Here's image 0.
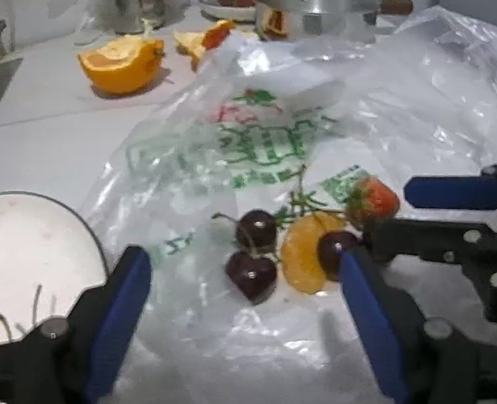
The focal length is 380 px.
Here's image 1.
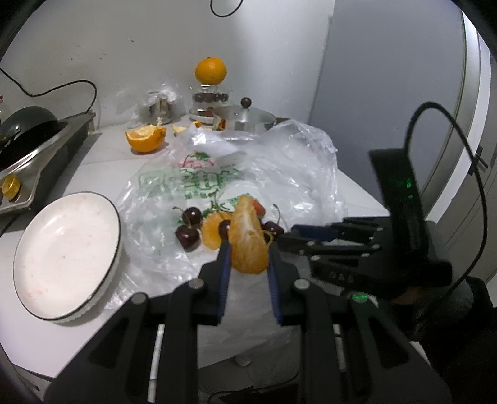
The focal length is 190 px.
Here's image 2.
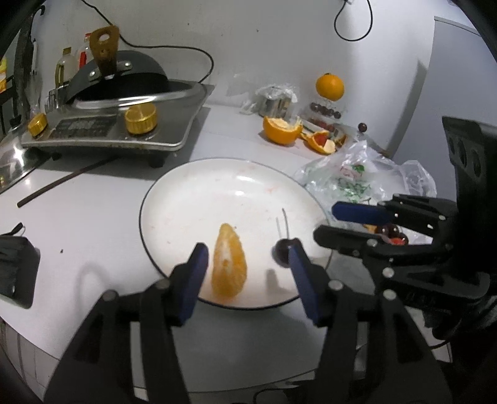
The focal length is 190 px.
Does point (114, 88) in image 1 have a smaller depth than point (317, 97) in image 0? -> no
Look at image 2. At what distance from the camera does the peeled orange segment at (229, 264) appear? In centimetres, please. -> 12.6
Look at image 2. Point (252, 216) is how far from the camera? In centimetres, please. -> 20.9
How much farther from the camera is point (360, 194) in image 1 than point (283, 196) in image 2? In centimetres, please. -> 13.3
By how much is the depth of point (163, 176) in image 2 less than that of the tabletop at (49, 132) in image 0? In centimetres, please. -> 14.9
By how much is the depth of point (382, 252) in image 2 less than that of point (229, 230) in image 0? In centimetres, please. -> 13.0
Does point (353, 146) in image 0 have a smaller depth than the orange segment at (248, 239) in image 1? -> no
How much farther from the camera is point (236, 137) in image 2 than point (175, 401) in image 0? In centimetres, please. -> 23.0
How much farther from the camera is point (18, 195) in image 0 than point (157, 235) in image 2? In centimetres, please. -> 6.4
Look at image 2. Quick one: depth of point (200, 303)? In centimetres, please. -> 13.3
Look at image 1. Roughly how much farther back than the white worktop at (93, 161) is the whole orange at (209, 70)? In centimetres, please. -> 12.4
